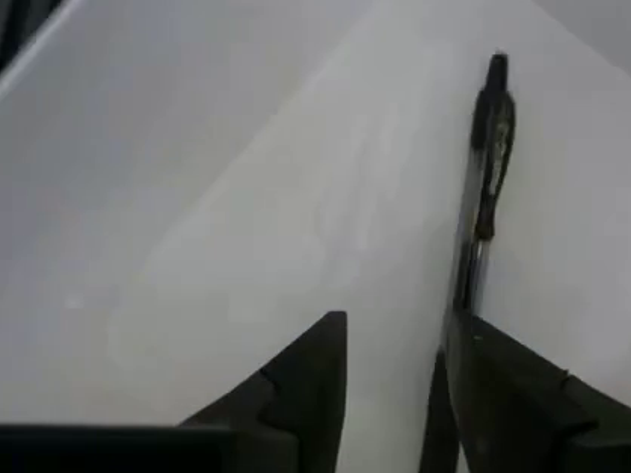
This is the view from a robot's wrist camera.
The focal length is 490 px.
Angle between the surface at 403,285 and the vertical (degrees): 90
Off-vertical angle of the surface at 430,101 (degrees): 88
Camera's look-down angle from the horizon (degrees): 80
